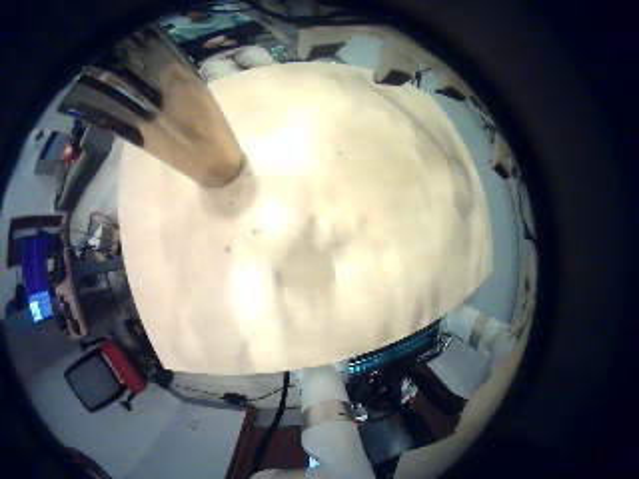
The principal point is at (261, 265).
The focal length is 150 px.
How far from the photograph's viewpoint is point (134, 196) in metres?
0.272

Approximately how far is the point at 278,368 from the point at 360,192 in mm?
374

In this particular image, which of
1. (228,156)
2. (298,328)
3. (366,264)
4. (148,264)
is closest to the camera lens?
(228,156)

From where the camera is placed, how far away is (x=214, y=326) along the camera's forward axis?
28.2 centimetres

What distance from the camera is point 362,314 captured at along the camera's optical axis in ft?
0.782

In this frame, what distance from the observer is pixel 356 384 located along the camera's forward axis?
1.016 ft

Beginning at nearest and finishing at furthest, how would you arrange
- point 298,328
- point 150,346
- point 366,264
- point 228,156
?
1. point 228,156
2. point 366,264
3. point 298,328
4. point 150,346

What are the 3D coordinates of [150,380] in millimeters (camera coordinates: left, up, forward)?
(1270, -1295, 1138)

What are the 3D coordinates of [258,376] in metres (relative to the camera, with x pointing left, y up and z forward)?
(0.042, -0.948, 1.095)

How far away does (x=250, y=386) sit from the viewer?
1.123 m

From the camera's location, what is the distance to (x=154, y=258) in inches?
11.10

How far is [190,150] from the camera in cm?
12.9

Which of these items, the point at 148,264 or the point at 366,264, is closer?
the point at 366,264

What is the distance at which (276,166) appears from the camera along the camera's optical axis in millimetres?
228

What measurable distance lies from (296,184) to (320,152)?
0.080 m

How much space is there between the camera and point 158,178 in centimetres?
25.9

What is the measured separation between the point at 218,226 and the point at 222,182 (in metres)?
0.076

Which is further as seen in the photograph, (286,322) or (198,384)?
(198,384)

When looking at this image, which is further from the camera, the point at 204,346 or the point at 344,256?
the point at 204,346

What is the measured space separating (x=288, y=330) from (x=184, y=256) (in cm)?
24.3

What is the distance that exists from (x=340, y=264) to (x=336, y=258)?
0.041 ft

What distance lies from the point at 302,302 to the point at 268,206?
0.571ft

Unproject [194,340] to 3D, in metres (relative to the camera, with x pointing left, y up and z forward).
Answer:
(0.154, -0.168, 0.295)
